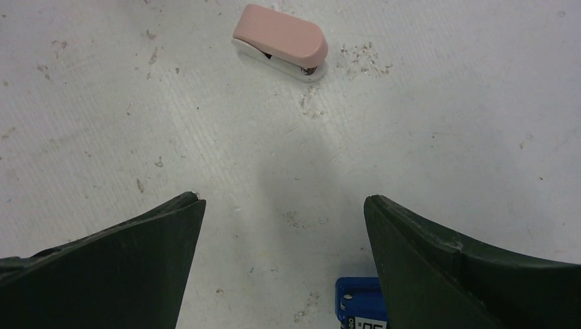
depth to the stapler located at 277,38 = 0.176 meters
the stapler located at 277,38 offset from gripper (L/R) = 0.003 meters to the left
